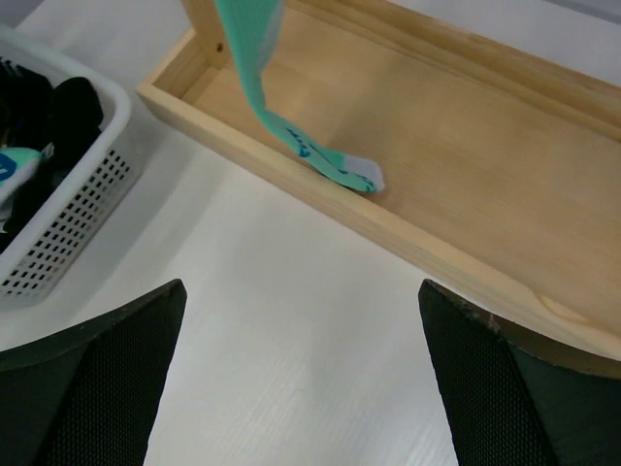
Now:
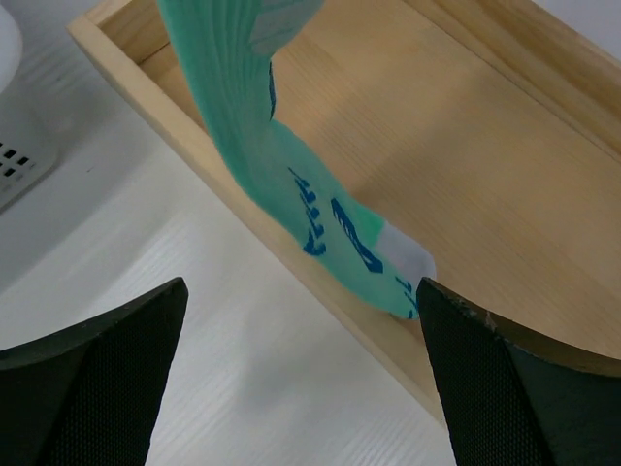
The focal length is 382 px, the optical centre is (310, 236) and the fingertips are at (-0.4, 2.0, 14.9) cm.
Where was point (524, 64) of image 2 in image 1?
[414, 45]
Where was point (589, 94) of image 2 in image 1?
[462, 55]
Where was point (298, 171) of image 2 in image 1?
[291, 130]
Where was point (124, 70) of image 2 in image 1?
[175, 103]
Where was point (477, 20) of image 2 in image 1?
[378, 26]
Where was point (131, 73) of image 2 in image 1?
[179, 103]
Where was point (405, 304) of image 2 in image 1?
[362, 183]
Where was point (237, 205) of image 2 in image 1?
[256, 163]
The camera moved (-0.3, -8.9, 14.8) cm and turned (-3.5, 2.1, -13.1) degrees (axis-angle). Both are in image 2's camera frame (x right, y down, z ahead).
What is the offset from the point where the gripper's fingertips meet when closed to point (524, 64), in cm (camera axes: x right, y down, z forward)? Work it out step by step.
Match in image 1: (414, 45)
Lens distortion: small
Corrected for the turn = (414, 45) rotated by (3.5, -2.1, 13.1) degrees = (446, 45)
Parallax in x = 446 - 524 = -78 px
Pixels from centre = 446 - 310 = 136 px
Depth = (focal length · move right - pixels from centre · move ahead) / parallax = (382 · (-0.3) - 136 · 14.8) / (-78) = (-114.6 - 2012.8) / (-78) = -2127.4 / (-78) = 27.3 cm
Right of the camera ≈ 15.6 cm
Down from the camera ≈ -12.4 cm
From the fingertips = (right, down, depth) - fingertips = (15.6, -12.4, 27.3) - (-0.4, 2.0, 14.9) = (16.0, -14.4, 12.4) cm
Between the fingers? no
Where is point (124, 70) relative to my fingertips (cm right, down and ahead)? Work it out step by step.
Match in image 1: (175, 103)
Lens distortion: small
Corrected for the turn = (175, 103) rotated by (3.5, -2.1, 13.1) degrees = (193, 44)
Parallax in x = 193 - 124 = 69 px
Pixels from centre = 193 - 310 = -117 px
Depth = (focal length · move right - pixels from centre · move ahead) / parallax = (382 · (-0.3) - (-117) · 14.8) / 69 = (-114.6 - (-1731.6)) / 69 = 1617 / 69 = 23.4 cm
Right of the camera ≈ -11.6 cm
Down from the camera ≈ -10.3 cm
From the fingertips = (right, down, depth) - fingertips = (-11.6, -10.3, 23.4) - (-0.4, 2.0, 14.9) = (-11.2, -12.3, 8.5) cm
Between the fingers? no
